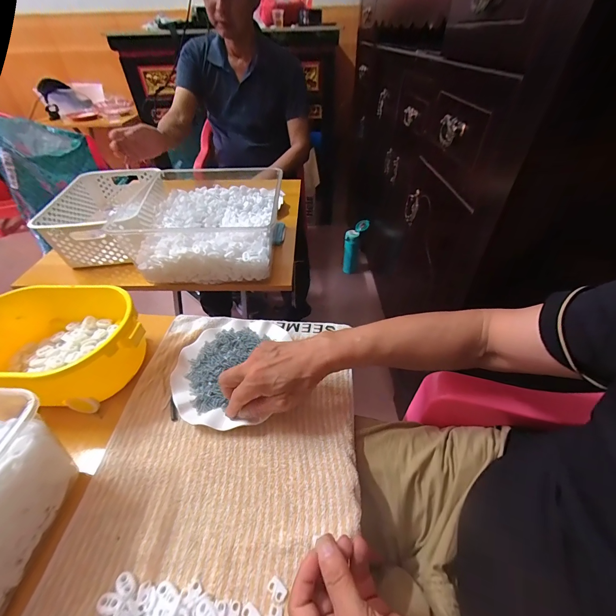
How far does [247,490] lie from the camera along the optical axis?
34.7 centimetres

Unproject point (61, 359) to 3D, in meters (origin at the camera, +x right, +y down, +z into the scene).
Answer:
(-0.368, 0.077, 0.449)

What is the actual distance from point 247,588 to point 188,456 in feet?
0.498

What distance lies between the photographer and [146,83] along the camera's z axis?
1328 mm

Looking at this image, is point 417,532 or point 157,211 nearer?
point 417,532

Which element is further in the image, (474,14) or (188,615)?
(474,14)

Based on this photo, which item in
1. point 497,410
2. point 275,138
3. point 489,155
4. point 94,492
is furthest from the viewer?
point 275,138

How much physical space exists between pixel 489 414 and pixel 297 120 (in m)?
1.172

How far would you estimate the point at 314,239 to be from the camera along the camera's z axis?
143.0cm

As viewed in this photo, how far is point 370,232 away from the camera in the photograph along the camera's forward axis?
139.2cm

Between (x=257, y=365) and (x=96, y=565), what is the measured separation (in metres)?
0.252

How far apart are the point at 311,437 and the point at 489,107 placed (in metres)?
0.522

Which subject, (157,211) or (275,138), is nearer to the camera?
(157,211)

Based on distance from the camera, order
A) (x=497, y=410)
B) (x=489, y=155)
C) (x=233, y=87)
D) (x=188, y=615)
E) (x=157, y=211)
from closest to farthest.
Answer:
(x=188, y=615)
(x=497, y=410)
(x=489, y=155)
(x=157, y=211)
(x=233, y=87)

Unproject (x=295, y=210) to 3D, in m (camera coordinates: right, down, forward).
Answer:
(-0.036, -0.293, 0.899)

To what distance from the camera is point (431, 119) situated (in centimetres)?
61.5

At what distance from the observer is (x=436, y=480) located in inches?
15.14

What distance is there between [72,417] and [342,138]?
141.5cm

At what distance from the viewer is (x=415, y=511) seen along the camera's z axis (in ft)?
1.246

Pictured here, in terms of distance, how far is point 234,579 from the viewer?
0.955ft

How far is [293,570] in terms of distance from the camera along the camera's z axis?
29.4 centimetres

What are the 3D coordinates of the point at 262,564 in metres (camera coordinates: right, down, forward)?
(-0.045, 0.255, 0.299)

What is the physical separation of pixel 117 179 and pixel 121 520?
32.53 inches
